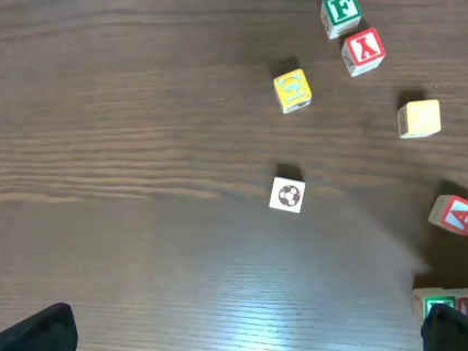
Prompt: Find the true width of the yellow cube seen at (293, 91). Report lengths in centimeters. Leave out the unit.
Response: 3.1

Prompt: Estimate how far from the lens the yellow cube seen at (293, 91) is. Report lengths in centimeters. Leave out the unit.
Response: 35.1

